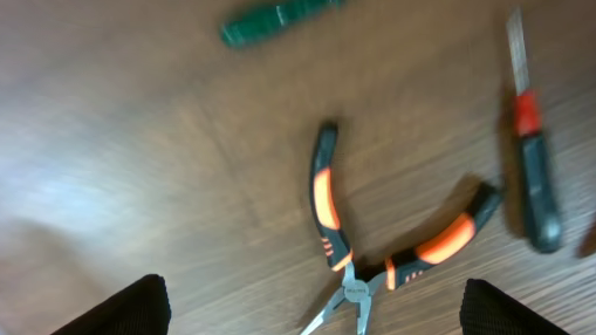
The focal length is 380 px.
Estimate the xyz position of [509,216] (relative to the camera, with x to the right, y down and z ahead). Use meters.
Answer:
(0.134, 0.031, 0.234)

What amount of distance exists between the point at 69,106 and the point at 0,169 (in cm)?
6.3

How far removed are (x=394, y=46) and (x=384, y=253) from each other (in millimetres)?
128

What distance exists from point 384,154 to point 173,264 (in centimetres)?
15.3

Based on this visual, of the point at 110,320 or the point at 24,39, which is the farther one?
the point at 24,39

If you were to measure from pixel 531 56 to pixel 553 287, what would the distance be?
15.0cm

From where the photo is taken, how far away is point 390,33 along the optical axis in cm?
21.4

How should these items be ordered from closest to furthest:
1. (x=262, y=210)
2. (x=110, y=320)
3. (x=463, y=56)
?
(x=110, y=320)
(x=463, y=56)
(x=262, y=210)

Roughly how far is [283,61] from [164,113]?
0.08 metres

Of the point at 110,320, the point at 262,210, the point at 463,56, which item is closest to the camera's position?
the point at 110,320

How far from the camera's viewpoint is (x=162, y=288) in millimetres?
95

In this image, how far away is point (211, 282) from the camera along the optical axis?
0.26 meters

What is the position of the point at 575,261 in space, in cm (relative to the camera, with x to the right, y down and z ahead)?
(18.0, 6.1, 23.8)

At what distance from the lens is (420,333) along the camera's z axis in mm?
255

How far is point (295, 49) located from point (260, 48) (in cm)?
2.0

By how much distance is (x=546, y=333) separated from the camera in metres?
0.06

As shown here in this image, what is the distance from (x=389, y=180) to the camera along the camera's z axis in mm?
233

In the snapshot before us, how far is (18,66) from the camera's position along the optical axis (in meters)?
0.23

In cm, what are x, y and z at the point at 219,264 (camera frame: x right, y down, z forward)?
(-5.1, 6.3, 25.1)

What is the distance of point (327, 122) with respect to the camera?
0.23m

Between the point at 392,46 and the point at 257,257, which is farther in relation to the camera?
the point at 257,257

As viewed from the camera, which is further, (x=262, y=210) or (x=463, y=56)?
(x=262, y=210)

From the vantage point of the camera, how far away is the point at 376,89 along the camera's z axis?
0.22m
